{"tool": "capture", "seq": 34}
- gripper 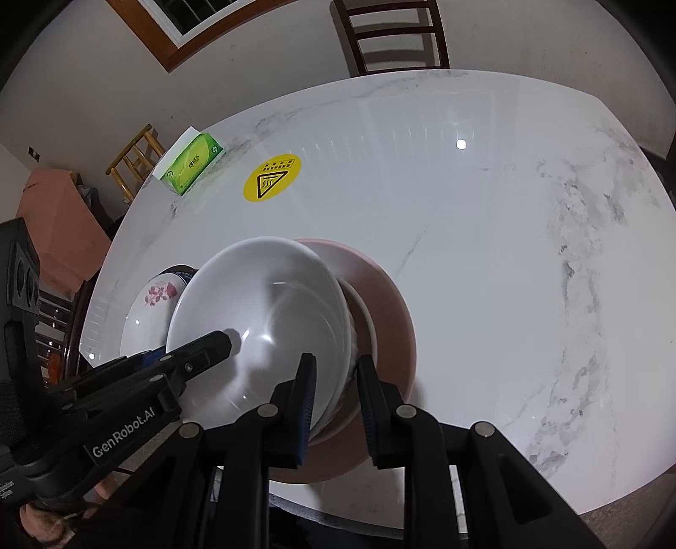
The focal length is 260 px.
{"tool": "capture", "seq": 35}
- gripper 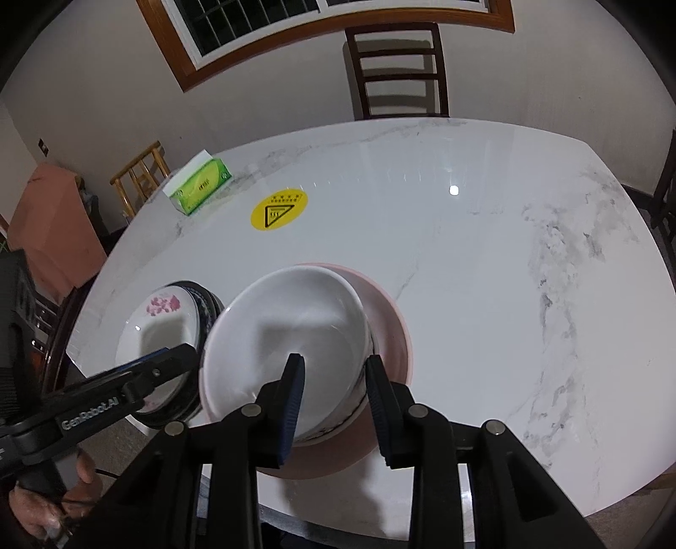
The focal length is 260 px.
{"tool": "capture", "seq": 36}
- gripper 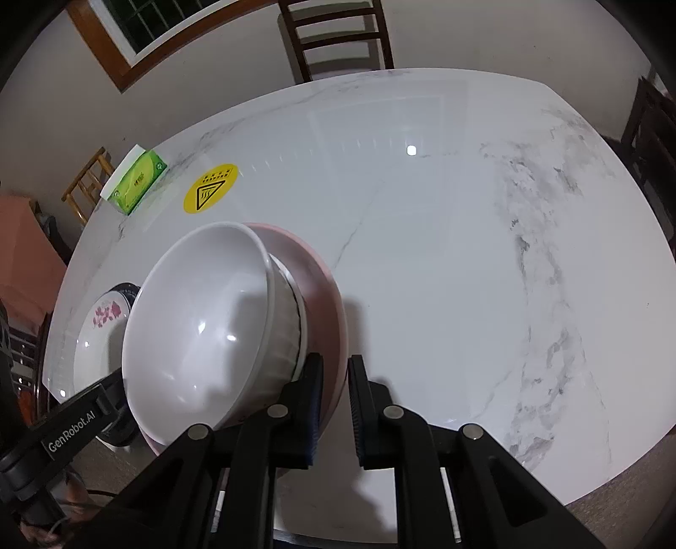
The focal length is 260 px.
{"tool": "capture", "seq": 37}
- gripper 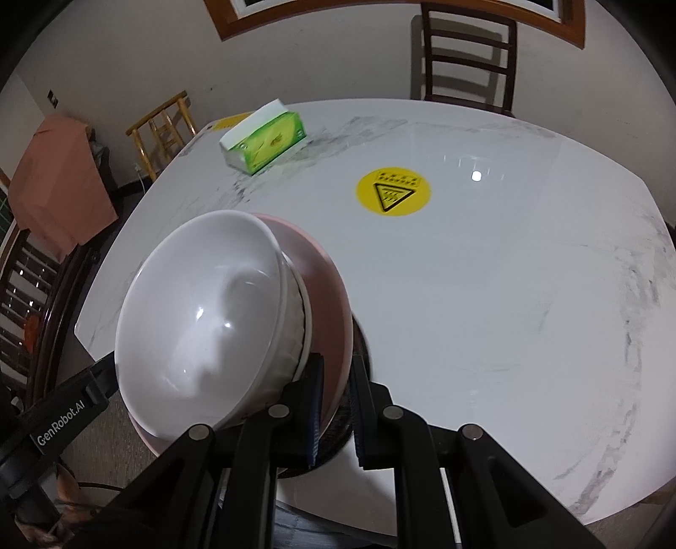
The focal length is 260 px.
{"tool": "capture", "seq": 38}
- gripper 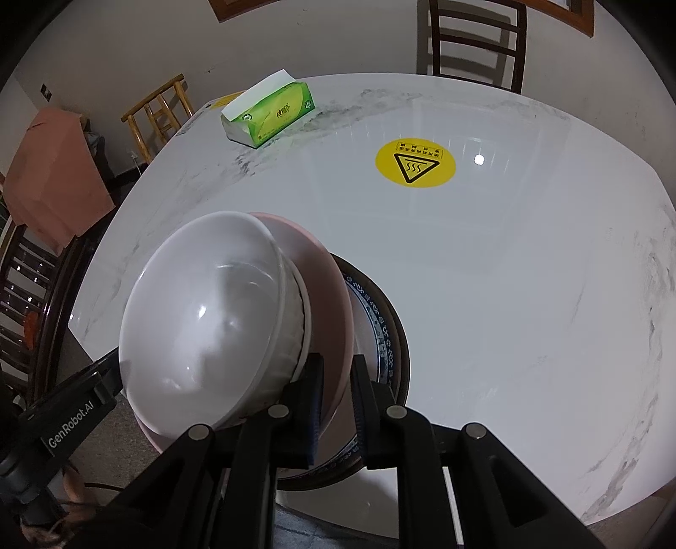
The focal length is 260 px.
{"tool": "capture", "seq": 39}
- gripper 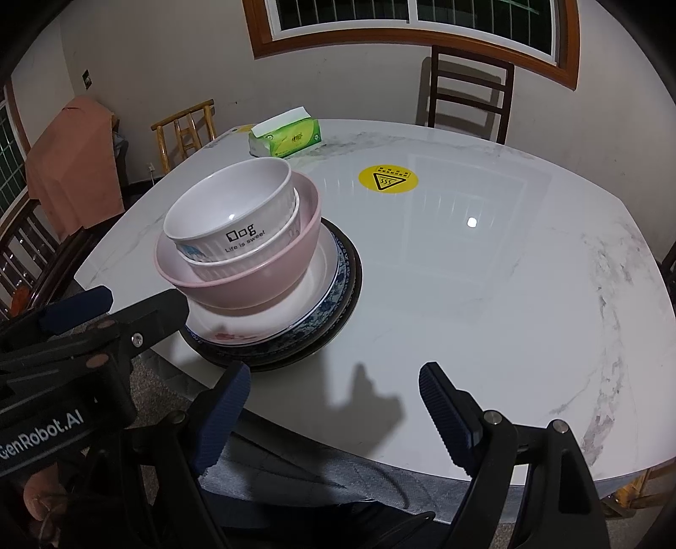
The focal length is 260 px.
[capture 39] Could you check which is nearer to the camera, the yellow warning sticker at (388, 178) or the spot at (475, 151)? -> the yellow warning sticker at (388, 178)
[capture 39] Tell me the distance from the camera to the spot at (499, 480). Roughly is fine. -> around 4 centimeters
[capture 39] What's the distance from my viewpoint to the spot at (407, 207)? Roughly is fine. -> around 34 centimeters
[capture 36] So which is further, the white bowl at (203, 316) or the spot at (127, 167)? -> the spot at (127, 167)
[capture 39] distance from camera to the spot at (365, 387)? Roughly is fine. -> around 21 centimeters
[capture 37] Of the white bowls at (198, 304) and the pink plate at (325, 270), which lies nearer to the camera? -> the pink plate
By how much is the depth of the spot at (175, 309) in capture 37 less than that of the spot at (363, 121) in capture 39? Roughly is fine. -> 45 centimeters
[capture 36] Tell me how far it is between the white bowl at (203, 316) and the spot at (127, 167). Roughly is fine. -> around 47 centimeters
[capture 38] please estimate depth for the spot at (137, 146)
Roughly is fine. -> around 92 centimeters
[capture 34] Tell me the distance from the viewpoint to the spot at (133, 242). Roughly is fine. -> around 47 centimeters
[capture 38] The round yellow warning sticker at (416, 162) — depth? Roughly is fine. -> around 27 centimeters
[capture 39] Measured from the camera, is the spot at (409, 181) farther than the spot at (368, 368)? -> yes
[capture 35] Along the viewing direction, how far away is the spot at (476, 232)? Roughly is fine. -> around 27 centimeters
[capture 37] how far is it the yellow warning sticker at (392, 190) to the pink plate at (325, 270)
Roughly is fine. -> around 25 centimeters
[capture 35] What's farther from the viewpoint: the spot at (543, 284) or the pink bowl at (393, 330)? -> the spot at (543, 284)
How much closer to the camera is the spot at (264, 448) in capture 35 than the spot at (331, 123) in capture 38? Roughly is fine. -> 28 centimeters
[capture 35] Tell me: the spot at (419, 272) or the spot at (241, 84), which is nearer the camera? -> the spot at (419, 272)
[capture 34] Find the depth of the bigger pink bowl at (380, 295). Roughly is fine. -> around 14 centimeters
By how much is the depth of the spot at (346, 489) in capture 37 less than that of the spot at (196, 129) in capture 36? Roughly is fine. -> 29 centimeters
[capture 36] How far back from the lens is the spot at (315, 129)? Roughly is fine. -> around 32 centimeters
